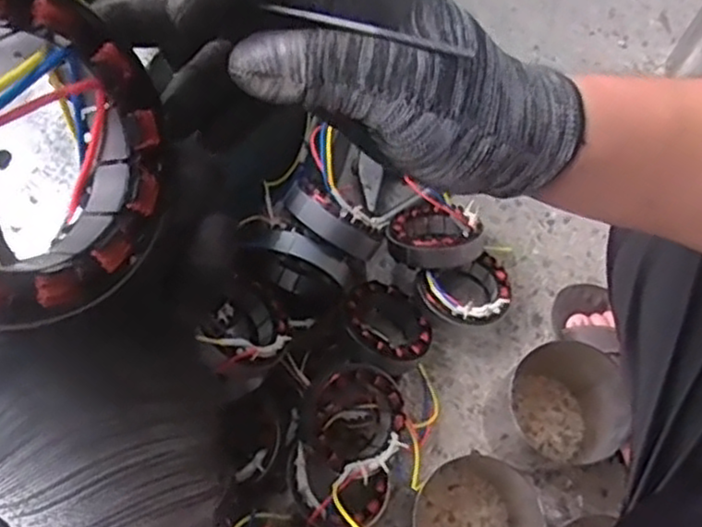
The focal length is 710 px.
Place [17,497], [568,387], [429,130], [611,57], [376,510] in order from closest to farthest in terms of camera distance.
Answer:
1. [17,497]
2. [429,130]
3. [376,510]
4. [568,387]
5. [611,57]

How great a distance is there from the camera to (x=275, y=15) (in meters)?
0.257

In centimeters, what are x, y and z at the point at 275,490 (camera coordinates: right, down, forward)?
(-8.4, 25.2, 78.5)

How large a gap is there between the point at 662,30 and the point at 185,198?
3.140ft

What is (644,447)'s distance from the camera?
0.516 metres

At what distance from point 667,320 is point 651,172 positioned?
0.201m

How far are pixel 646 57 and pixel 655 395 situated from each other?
0.690 metres

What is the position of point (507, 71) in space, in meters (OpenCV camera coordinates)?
(0.059, -0.073, 0.268)

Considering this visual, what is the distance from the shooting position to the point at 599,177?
30.4cm

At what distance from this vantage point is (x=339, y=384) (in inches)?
29.83

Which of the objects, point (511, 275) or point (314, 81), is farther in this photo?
point (511, 275)

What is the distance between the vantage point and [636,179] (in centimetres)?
31.0

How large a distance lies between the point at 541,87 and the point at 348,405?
58.1 cm

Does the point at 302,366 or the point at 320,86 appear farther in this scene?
the point at 302,366

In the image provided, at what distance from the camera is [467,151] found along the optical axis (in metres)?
0.258

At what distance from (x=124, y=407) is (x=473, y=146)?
156mm

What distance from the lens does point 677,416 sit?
0.503m

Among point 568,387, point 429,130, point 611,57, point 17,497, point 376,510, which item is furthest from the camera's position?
point 611,57

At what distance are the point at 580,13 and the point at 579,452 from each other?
2.052 ft

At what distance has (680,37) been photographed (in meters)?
1.016

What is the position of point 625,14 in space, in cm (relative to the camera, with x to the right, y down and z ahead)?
(40.1, -36.3, 103.3)

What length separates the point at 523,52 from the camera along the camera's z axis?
104.0 cm

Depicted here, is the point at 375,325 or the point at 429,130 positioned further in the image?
the point at 375,325
